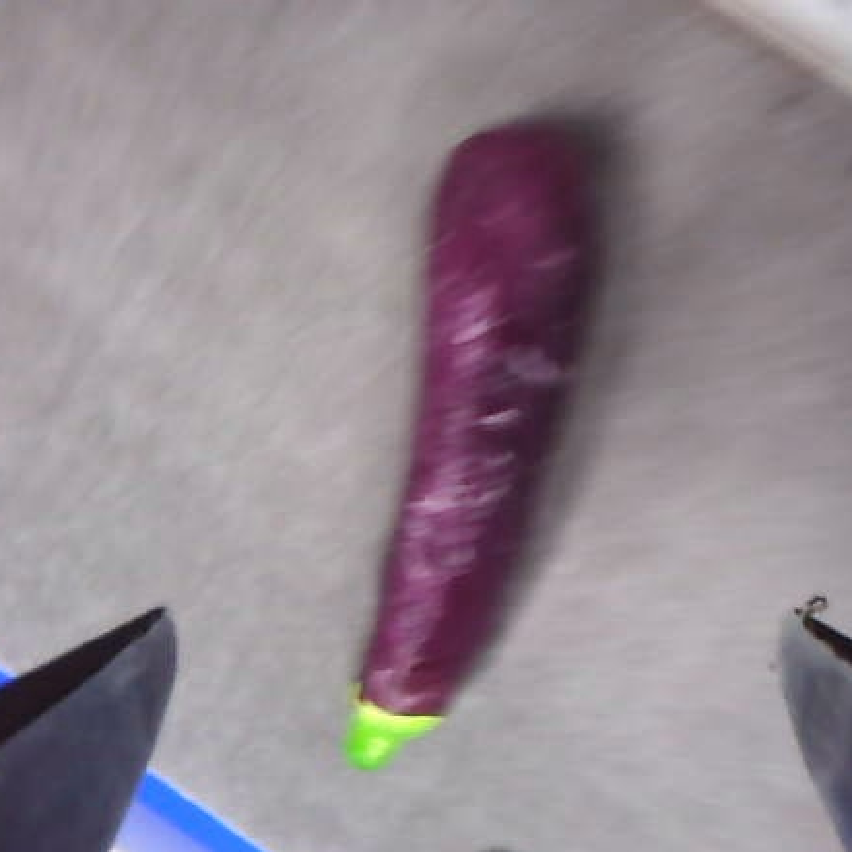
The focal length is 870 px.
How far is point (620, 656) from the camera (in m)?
0.237
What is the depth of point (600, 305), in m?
0.219
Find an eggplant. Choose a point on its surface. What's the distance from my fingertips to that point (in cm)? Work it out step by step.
Where the fingertips would meet: at (486, 631), depth ≈ 13.4 cm
Eggplant: at (482, 437), depth ≈ 19.6 cm
Forward = object depth − fingertip depth = 19.6 − 13.4 = 6.2 cm
Right of the fingertips ≈ -0.1 cm
Down from the fingertips ≈ -3.2 cm
Distance = √(forward² + right² + down²) = √(6.2² + (-0.1)² + (-3.2)²) = 7.0 cm
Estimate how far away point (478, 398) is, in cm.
19.3
